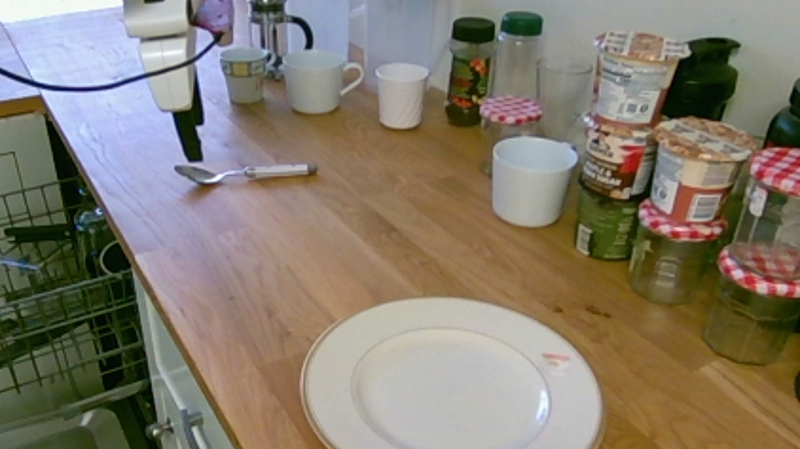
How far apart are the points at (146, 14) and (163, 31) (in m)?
0.024
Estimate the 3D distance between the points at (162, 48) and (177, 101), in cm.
5.6
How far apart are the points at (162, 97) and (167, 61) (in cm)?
4.0
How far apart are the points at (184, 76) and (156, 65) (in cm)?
3.0
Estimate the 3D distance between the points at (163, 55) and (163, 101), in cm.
4.9
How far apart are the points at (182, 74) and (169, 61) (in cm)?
1.8
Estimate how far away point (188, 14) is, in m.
0.743
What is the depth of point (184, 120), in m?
0.834
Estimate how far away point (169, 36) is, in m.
0.746
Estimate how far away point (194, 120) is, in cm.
83.5
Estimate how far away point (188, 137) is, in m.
0.854
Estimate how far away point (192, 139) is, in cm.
85.7
